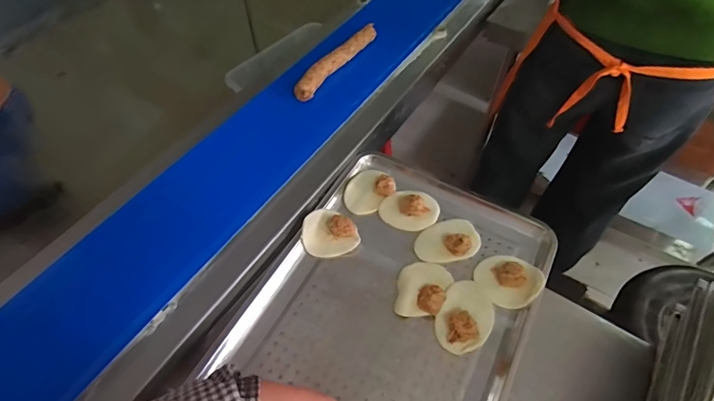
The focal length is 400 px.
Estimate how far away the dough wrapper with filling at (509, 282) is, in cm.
64.1
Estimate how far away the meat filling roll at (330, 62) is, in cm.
87.4
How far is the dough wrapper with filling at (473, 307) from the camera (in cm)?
60.6
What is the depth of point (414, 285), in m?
0.618
